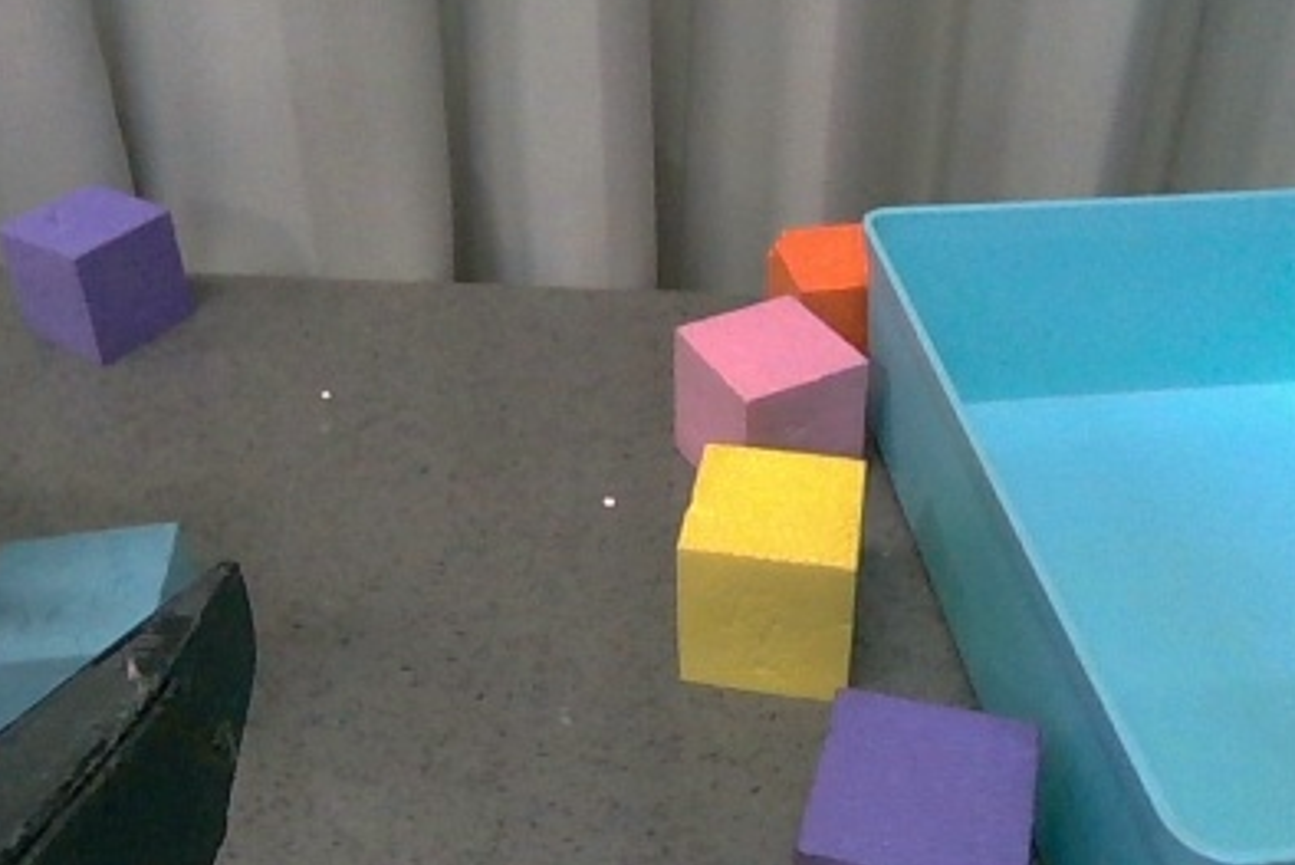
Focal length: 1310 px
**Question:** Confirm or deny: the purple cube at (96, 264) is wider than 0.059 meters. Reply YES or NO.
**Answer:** YES

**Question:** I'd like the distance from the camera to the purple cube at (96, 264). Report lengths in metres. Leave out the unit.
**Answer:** 0.622

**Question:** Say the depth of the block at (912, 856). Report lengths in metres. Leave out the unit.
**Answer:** 0.329

